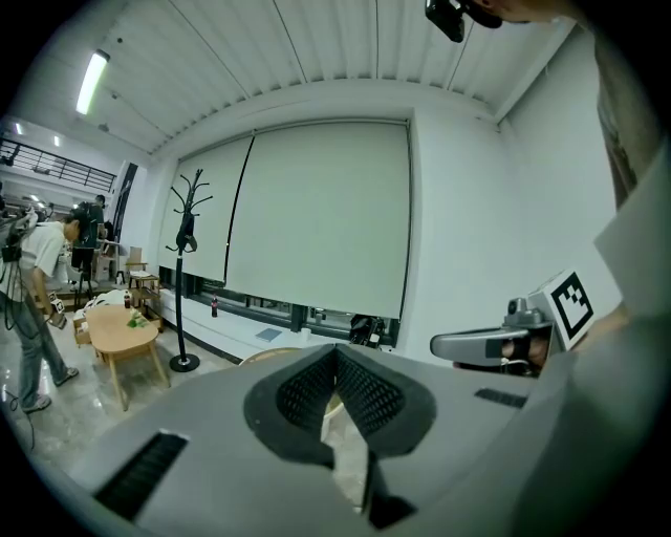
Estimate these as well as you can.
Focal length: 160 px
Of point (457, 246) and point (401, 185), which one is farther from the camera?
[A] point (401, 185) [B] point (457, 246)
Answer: [A]
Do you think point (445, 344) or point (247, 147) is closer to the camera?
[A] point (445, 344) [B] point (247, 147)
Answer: [A]
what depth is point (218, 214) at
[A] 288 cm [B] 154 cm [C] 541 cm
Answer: [B]
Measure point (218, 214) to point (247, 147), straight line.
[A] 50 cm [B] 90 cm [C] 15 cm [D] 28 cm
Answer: [B]
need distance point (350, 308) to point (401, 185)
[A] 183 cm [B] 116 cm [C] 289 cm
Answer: [B]
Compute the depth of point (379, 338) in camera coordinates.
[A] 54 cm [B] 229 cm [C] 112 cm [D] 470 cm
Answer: [C]
